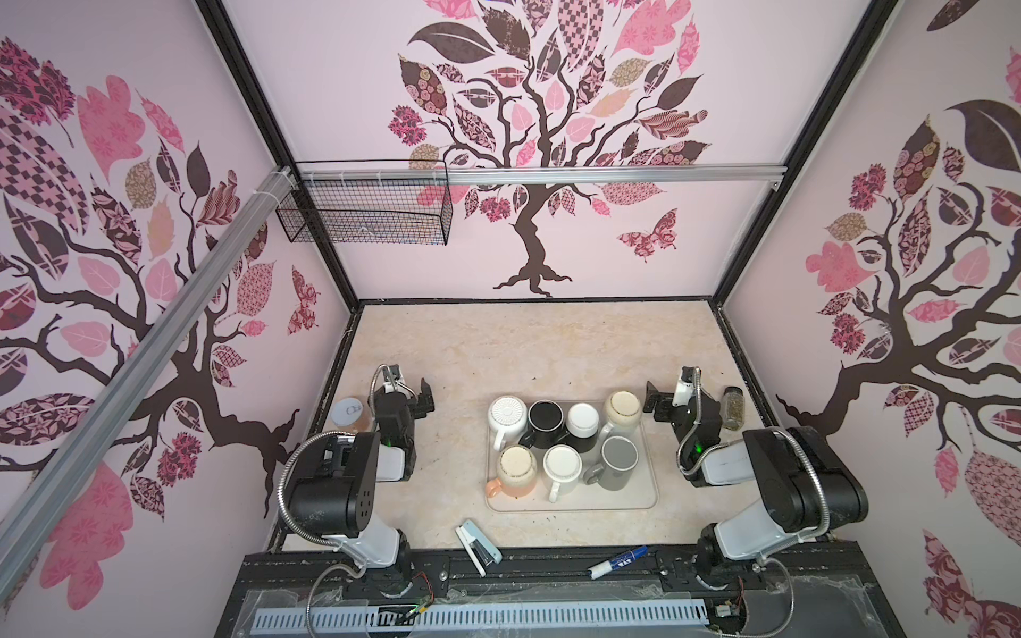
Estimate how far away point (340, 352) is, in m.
1.171
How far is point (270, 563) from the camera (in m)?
0.779
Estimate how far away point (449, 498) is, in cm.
84.8
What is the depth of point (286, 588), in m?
0.741
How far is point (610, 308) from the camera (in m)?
1.227
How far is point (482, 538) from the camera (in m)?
0.775
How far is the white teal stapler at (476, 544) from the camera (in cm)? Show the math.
True size ≈ 10.0 cm
Edges: (460, 524), (493, 565)
Size in the image = √((493 − 460)² + (565 − 524)²) = 53 px
Focal length ≈ 390 px
Depth = focal length × true size ÷ size in the image = 390 × 10.0 ÷ 53 = 73.6 cm
